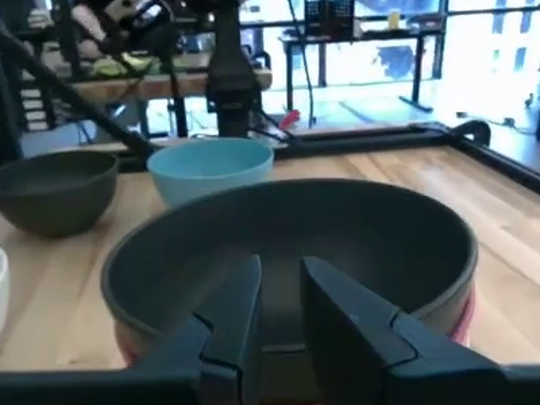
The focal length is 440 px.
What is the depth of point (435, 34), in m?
4.312
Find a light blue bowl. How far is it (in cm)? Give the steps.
Pixel: (219, 159)
Edge pixels: (154, 181), (270, 149)
Apparent size = sqrt((270 - 154)^2 + (181 - 149)^2) = 120 px
True size: about 14.7 cm
Depth = focal length * true size / apparent size = 440 * 14.7 / 120 = 53.9 cm
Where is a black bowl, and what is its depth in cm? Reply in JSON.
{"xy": [57, 203], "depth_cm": 46.3}
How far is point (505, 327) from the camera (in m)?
0.335
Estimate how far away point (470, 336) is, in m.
0.328
